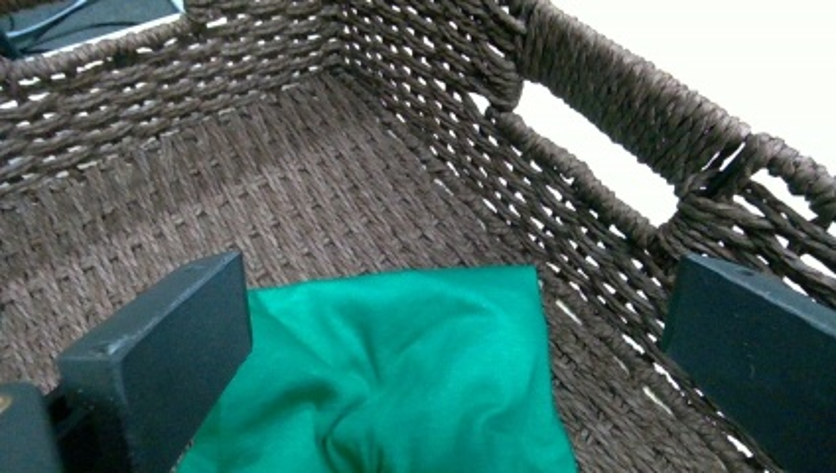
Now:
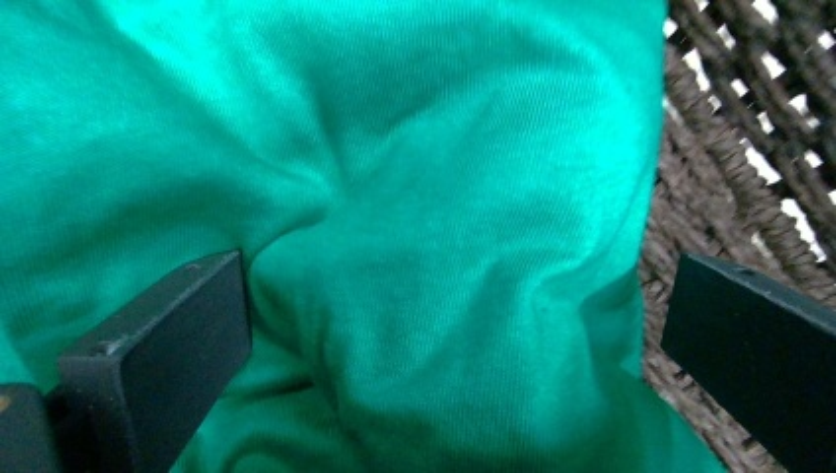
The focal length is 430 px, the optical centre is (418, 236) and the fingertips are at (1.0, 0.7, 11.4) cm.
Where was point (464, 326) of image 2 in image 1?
[452, 448]
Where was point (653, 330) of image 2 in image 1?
[588, 464]
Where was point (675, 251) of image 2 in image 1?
[593, 406]
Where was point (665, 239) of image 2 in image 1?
[583, 398]
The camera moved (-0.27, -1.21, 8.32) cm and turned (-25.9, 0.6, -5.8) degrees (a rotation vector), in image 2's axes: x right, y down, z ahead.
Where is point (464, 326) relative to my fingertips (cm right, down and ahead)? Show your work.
Same point in image 1: (452, 448)
Lens distortion: small
Corrected for the turn = (452, 448) rotated by (25.9, -0.6, 5.8) degrees = (434, 241)
Disparity in y = 241 − 326 = -85 px
Pixels from centre = 241 − 236 = 5 px
Depth = (focal length × move down − pixels from centre × move ahead) / disparity = (430 × (-1.21) − 5 × 8.32) / (-85) = (-520.3 − 41.6) / (-85) = -561.9 / (-85) = 6.6 cm
Right of the camera = (x − centre x) × depth / focal length = (464 − 418) × 6.6 / 430 = 0.7 cm
Down from the camera = (y − centre y) × depth / focal length = (326 − 236) × 6.6 / 430 = 1.4 cm
Offset = (right, down, depth) − fingertips = (0.7, 1.4, 6.6) − (1.0, 0.7, 11.4) = (-0.3, 0.7, -4.8) cm
Between the fingers? maybe
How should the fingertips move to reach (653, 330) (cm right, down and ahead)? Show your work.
Same point in image 1: (588, 464)
Lens distortion: small
Corrected for the turn = (588, 464) rotated by (25.9, -0.6, 5.8) degrees = (551, 264)
Disparity in x = 551 − 653 = -102 px
Pixels from centre = 551 − 418 = 133 px
Depth = (focal length × move right − pixels from centre × move ahead) / disparity = (430 × (-0.27) − 133 × 8.32) / (-102) = (-116.1 − 1106.56) / (-102) = -1222.66 / (-102) = 12.0 cm
Right of the camera = (x − centre x) × depth / focal length = (653 − 418) × 12.0 / 430 = 6.6 cm
Down from the camera = (y − centre y) × depth / focal length = (330 − 236) × 12.0 / 430 = 2.6 cm
Offset = (right, down, depth) − fingertips = (6.6, 2.6, 12.0) − (1.0, 0.7, 11.4) = (5.6, 1.9, 0.6) cm
Between the fingers? no
